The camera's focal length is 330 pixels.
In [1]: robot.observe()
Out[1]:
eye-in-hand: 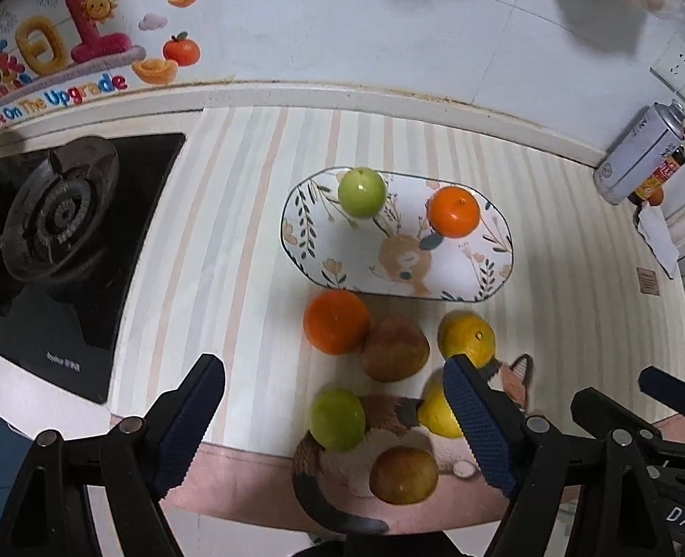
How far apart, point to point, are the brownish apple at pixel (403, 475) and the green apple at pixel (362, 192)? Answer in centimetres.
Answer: 27.9 cm
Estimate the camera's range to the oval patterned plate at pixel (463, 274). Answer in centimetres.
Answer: 36.7 cm
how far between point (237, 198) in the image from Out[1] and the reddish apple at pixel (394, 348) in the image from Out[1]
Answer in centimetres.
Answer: 26.7 cm
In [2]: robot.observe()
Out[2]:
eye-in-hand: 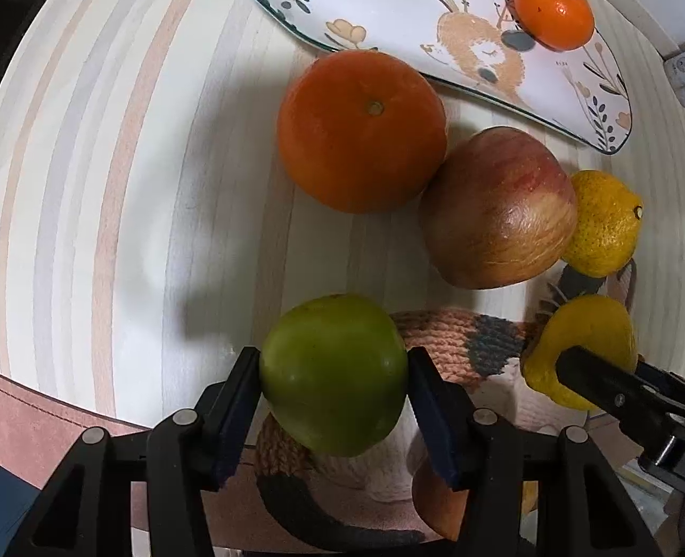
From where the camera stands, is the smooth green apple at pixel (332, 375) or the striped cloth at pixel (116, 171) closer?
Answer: the smooth green apple
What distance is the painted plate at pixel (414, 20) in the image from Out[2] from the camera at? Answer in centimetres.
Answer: 13.8 cm
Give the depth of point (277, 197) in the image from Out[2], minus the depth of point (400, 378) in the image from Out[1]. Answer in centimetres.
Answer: -15.4 cm
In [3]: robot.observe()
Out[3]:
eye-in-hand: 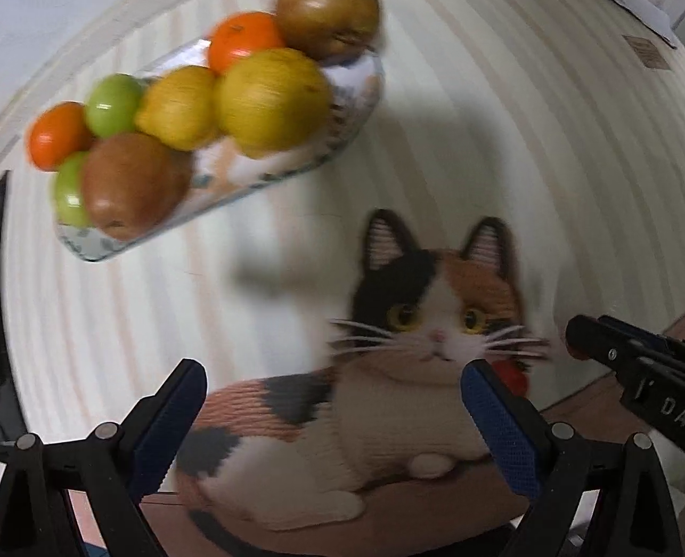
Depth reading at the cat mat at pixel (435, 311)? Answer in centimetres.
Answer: 18.0 cm
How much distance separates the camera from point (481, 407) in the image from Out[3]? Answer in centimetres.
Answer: 9.5 cm
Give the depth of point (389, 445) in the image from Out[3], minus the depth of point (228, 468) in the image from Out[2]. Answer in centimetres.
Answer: 10.4 cm
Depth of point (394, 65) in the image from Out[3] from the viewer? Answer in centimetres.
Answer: 19.9 cm
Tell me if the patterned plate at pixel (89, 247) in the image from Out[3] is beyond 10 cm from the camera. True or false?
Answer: true
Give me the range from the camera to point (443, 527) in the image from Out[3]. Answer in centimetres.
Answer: 16.4 cm
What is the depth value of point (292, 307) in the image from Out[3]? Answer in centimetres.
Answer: 19.0 cm
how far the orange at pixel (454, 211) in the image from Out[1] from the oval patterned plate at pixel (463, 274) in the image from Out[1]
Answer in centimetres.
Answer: 7.5 cm
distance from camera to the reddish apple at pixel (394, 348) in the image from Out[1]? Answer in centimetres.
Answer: 27.9 cm
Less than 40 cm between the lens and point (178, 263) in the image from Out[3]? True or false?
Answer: true
